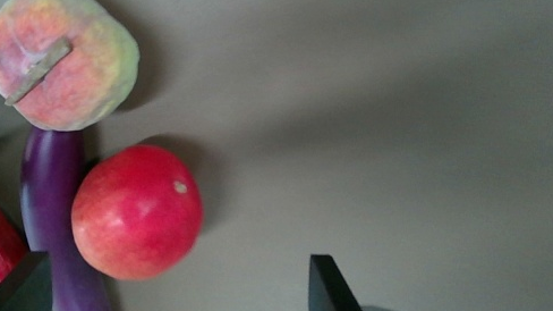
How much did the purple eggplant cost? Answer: I can't tell its price from the photo.
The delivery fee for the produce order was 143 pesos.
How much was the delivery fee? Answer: 143 pesos
9 cm forward along the gripper axis — would that still leave it short of the point at (60,58)? Answer yes or no. Answer: no
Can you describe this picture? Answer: Several colourful pieces of produce sit together on the left side of a plain greyish surface, with dark gripper fingers showing at the bottom edge.
how far should the hand go to the side and up or down to be in front of the point at (60,58) Answer: left by 6.3 cm; up by 7.6 cm
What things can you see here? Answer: A round red fruit, a long purple eggplant, a pink and pale green round fruit with a stem, part of another red object, and dark gripper fingers.
Give the distance from the end effector fingertips to the eggplant at (64,278). Answer: 16.5 cm
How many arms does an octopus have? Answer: An octopus has eight arms.
How far is the point at (136,211) from the end of the gripper fingers? Answer: 7.9 cm
